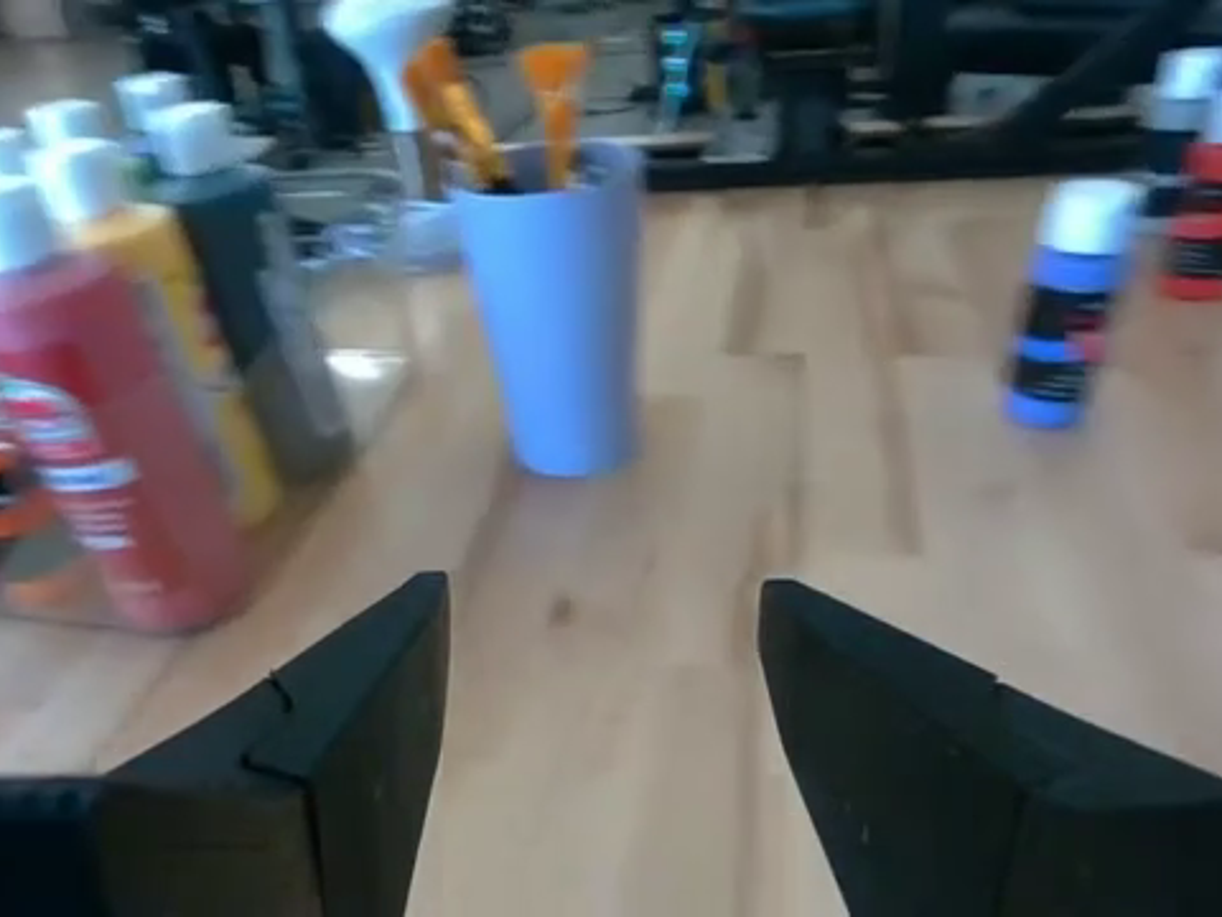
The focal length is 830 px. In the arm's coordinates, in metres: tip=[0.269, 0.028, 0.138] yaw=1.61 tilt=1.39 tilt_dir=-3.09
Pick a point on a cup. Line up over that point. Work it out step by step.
Cup: at (558, 304)
Where the gripper would land: below the picture
Error right in the picture ≈ -0.002 m
Error up in the picture ≈ 0.222 m
Picture right, in the arm's axes = (cos(yaw), sin(yaw)) = (cos(1.61), sin(1.61)) = (-0.039, 0.999)
Picture up, in the arm's axes = (-sin(yaw), cos(yaw)) = (-0.999, -0.039)
Move = error right · picture right + error up · picture up = -0.002 · (-0.039, 0.999) + 0.222 · (-0.999, -0.039) = (-0.222, -0.011) m
Goal = tip + move = (0.269, 0.028) + (-0.222, -0.011) = (0.047, 0.017) m
Distance to move = √((-0.222)² + (-0.011)²) = 0.222 m
Lined up already (within 0.02 m)? 0.222 ≥ 0.02, so no
